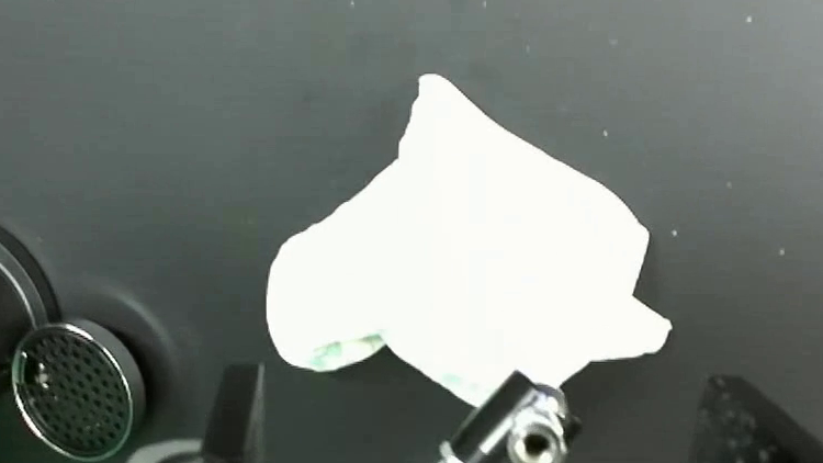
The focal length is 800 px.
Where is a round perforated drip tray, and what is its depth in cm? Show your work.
Position in the image: (77, 388)
Opposite edges: (56, 323), (101, 458)
Size in the image = sqrt((101 - 56)^2 + (458 - 323)^2) = 142 px
True size: about 9.1 cm
Depth = focal length * true size / size in the image = 800 * 9.1 / 142 = 51.3 cm
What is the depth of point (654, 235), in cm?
38.5
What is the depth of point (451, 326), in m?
0.42
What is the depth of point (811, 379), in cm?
38.0
